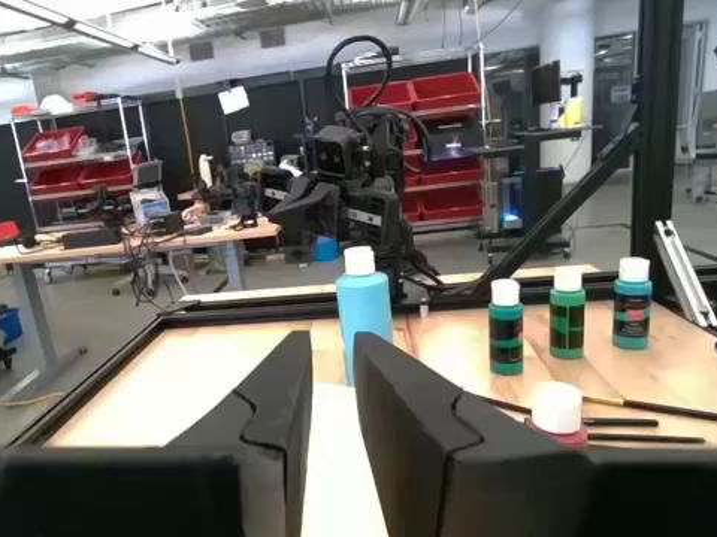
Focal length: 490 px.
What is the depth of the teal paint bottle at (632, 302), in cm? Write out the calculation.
Real size ≈ 10.1 cm
Opposite edges: (630, 348), (635, 257)
Size in pixels = sqrt((635 - 630)^2 + (348 - 257)^2) = 91 px
Distance = focal length * real size / size in pixels = 490 * 10.1 / 91 = 54.4 cm
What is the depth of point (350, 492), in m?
0.311
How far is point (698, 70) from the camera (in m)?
4.414
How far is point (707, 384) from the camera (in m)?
0.451
